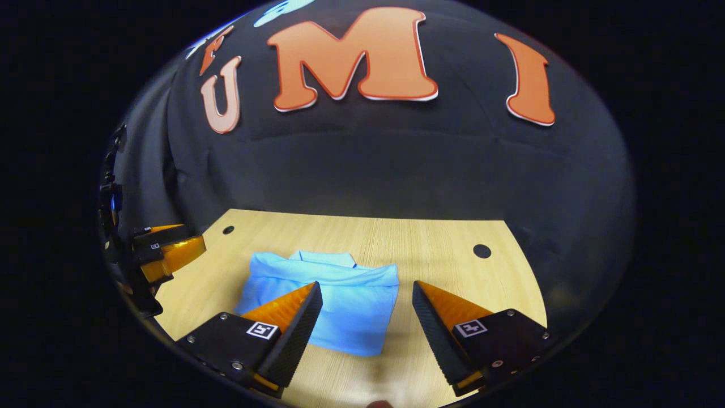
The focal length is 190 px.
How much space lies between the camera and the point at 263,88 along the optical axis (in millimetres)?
298

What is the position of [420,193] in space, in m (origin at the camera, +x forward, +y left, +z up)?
(0.434, -0.141, 0.043)

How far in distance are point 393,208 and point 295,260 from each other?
0.294 m

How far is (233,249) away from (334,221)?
334mm

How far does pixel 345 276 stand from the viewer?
0.340 meters

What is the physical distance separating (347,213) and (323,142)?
246 millimetres

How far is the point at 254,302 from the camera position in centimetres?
28.2

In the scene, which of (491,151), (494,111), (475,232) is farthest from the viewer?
(475,232)

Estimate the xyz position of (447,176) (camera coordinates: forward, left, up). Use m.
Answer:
(0.380, -0.193, 0.084)

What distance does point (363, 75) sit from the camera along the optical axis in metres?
0.260

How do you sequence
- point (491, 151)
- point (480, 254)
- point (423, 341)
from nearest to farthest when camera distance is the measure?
1. point (423, 341)
2. point (491, 151)
3. point (480, 254)

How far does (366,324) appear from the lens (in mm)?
246

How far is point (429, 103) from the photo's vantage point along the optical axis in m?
0.276

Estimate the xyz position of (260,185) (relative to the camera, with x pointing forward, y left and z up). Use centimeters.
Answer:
(52.1, 33.5, 8.8)

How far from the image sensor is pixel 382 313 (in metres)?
0.267

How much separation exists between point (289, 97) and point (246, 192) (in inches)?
16.44

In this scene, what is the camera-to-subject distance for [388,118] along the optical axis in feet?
1.040

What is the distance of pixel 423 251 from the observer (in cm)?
40.1

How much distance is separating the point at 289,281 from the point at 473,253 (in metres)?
0.428

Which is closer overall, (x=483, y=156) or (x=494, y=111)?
(x=494, y=111)

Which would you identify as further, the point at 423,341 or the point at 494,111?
the point at 494,111

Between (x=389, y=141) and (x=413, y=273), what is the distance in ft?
1.037

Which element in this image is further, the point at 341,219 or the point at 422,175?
the point at 341,219
